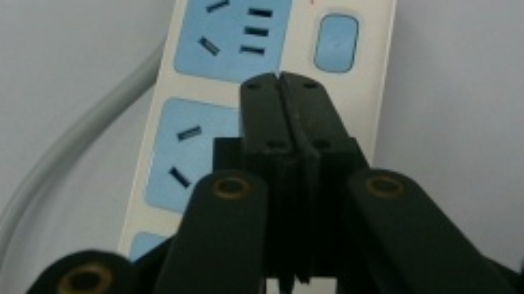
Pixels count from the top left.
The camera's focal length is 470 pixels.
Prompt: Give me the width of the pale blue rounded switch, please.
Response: 0.011m

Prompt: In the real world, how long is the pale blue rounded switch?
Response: 0.018m

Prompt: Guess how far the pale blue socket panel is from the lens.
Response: 0.150m

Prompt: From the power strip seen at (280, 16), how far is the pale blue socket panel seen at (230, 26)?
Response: 0.016m

